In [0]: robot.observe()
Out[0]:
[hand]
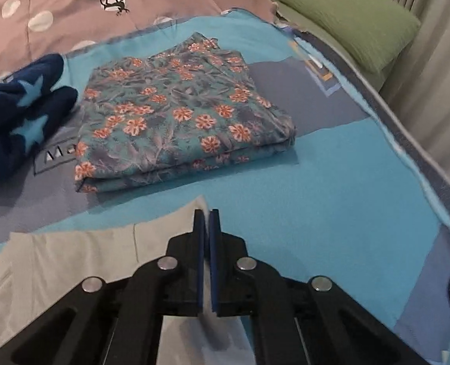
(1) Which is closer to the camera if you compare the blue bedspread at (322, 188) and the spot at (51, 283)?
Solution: The spot at (51, 283), it seems.
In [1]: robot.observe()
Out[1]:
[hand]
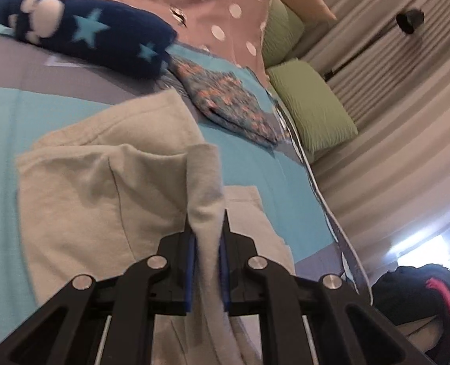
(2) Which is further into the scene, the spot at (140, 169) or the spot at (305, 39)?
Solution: The spot at (305, 39) is deeper.
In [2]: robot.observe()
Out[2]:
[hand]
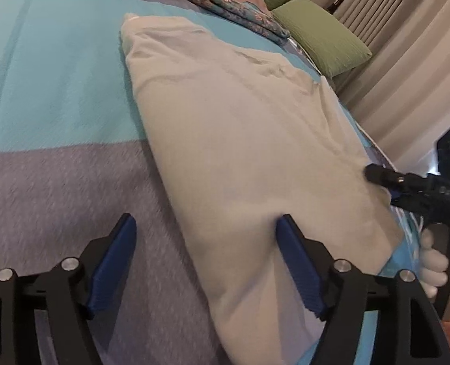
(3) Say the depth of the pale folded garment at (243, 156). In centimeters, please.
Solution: The camera is 14.7 centimetres from the pale folded garment at (243, 156).
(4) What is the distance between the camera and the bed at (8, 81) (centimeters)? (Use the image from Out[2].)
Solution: Approximately 10.4 centimetres.
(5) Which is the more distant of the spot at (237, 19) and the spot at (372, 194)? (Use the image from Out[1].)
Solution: The spot at (372, 194) sits farther back.
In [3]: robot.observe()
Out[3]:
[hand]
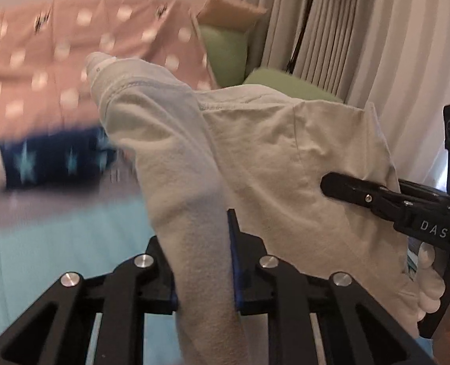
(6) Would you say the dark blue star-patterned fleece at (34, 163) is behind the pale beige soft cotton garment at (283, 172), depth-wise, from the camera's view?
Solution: Yes
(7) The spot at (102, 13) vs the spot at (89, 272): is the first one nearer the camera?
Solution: No
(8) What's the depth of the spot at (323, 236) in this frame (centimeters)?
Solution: 17.0 centimetres or so.
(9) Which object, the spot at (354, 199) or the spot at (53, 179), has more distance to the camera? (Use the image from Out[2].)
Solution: I think the spot at (354, 199).
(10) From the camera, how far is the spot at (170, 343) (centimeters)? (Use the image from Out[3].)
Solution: 21.4 centimetres from the camera.
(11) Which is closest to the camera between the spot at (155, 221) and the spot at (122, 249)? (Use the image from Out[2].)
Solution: The nearer one is the spot at (122, 249).
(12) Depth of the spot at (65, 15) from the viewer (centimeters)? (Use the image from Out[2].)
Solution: Depth: 16.2 centimetres.
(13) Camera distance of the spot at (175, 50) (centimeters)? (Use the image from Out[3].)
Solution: The spot at (175, 50) sits about 101.6 centimetres away.
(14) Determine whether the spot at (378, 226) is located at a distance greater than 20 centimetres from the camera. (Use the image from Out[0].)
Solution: Yes
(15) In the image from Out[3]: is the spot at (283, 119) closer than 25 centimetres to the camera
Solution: Yes
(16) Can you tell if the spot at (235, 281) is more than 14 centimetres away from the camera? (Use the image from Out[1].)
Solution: No
